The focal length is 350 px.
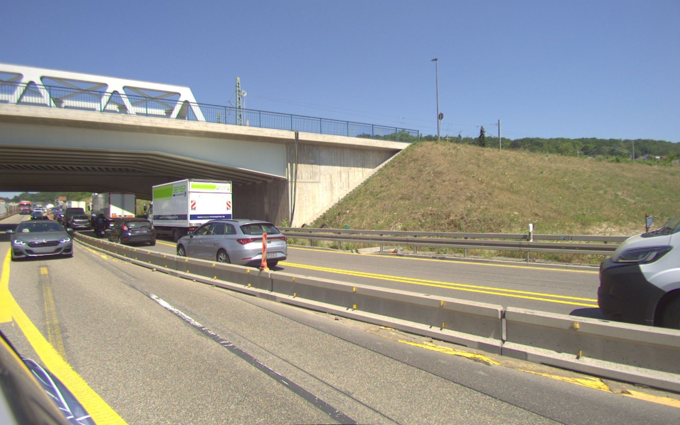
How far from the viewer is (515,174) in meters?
27.5

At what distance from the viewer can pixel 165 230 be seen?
73.7 ft

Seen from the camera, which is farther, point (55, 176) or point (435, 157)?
point (55, 176)

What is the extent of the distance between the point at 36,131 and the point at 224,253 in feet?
65.1

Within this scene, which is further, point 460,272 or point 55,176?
point 55,176

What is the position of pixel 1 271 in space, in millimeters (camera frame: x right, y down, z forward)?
(-9845, 1733, 10445)

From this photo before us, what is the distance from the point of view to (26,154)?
24.1 metres

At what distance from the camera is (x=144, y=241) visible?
17689 millimetres

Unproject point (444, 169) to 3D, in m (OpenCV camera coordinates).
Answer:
(7.66, -2.82, 24.60)

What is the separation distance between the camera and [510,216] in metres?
19.1

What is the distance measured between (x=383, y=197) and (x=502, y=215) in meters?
7.98

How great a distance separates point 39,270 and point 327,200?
2056cm

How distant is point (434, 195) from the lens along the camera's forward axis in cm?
2206

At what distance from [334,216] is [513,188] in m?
12.1

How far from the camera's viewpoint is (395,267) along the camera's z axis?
10623 millimetres

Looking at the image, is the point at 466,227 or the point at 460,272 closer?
the point at 460,272

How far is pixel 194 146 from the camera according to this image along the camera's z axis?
25256 mm

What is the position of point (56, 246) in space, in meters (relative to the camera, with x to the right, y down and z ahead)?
(-10.94, 1.35, 13.90)

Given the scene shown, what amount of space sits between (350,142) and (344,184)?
343cm

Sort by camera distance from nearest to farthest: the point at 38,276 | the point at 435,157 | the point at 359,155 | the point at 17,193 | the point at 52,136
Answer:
1. the point at 38,276
2. the point at 52,136
3. the point at 435,157
4. the point at 359,155
5. the point at 17,193

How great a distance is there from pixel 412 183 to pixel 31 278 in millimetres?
20659

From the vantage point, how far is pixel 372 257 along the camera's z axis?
13730mm

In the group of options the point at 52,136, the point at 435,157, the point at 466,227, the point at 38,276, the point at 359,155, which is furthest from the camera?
the point at 359,155
